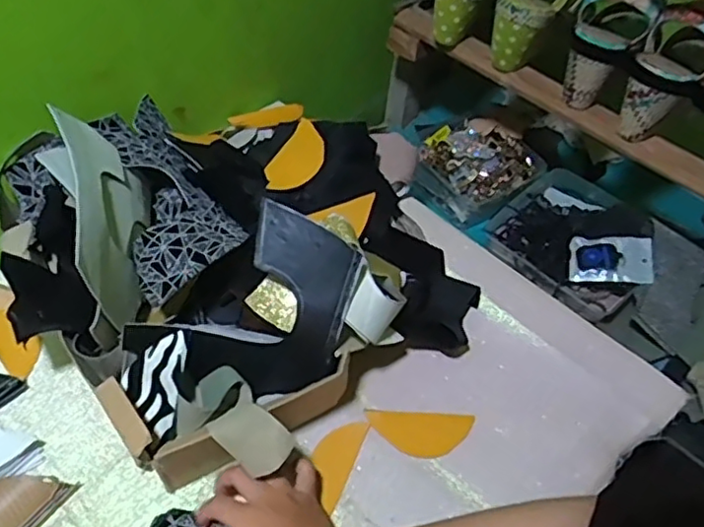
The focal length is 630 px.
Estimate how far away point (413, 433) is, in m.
0.62
